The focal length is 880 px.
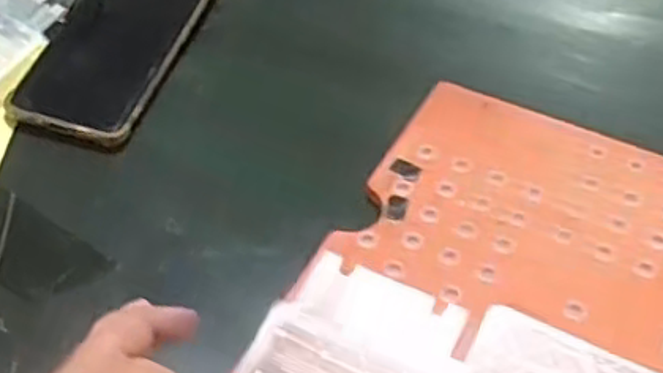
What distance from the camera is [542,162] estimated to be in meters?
0.465

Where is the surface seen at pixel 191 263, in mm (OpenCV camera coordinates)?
(-69, 38, 426)

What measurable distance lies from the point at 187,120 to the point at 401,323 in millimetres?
203

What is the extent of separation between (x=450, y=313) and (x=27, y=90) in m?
0.279

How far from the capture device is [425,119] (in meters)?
0.483

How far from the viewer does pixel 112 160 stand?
0.470 metres

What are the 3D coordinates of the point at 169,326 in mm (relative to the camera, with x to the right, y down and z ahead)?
(-65, 56, 346)

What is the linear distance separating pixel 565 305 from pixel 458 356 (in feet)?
0.297

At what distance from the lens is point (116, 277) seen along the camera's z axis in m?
0.417

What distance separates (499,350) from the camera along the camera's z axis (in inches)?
13.12

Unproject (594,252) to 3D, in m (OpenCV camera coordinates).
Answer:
(0.118, 0.031, 0.427)

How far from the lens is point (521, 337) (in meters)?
0.334

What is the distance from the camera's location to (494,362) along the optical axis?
33.2 cm

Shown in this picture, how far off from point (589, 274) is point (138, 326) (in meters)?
0.208

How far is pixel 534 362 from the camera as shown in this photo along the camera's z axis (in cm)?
33.1

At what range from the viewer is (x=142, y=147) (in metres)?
0.475
